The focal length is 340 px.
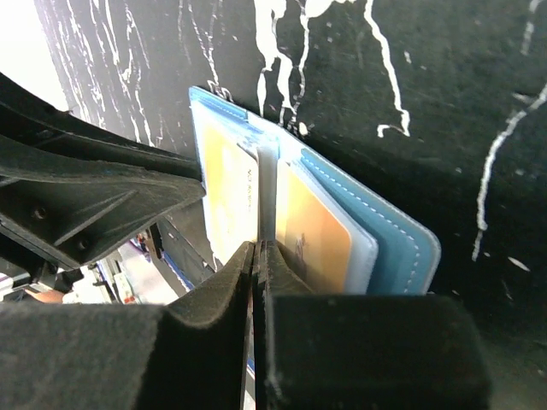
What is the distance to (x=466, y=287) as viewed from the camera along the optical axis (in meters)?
0.10

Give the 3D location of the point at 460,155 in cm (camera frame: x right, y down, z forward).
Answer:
(4.7, -1.3, 8.4)

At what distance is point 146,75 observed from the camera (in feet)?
0.77

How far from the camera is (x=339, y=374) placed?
1.16 inches

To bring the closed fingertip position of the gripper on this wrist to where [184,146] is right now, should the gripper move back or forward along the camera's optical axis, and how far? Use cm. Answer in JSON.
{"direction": "forward", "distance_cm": 7.6}

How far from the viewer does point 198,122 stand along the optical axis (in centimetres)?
17.5

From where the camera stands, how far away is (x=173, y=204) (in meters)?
0.19

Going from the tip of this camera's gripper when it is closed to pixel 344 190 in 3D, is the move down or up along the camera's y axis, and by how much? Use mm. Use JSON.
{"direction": "up", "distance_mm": 22}

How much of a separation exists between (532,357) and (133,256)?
2.006ft

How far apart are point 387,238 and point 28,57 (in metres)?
0.67

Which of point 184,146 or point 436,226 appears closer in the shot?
point 436,226

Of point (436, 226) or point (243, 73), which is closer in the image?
point (436, 226)

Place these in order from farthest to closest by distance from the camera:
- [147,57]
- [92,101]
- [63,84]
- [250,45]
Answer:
[63,84], [92,101], [147,57], [250,45]

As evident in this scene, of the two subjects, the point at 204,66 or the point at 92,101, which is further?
the point at 92,101

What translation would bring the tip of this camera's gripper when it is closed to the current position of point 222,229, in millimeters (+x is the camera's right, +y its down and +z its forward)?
(-20, -5, 37)

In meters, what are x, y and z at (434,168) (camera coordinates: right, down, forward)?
(0.043, -0.011, 0.090)

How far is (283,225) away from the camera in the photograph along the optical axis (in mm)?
136

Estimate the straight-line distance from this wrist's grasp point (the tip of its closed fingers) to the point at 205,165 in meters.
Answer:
0.06

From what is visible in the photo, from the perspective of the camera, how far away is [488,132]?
0.08 m

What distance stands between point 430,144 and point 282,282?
0.178ft

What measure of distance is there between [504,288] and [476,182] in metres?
0.03

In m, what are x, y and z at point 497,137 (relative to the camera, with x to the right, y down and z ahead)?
(0.051, -0.016, 0.076)

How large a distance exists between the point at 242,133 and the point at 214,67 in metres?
0.04

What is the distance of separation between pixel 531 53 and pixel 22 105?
0.19 metres

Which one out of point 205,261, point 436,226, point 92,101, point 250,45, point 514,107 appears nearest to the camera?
point 514,107

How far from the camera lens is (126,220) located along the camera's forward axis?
0.18 m

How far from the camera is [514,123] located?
0.237 feet
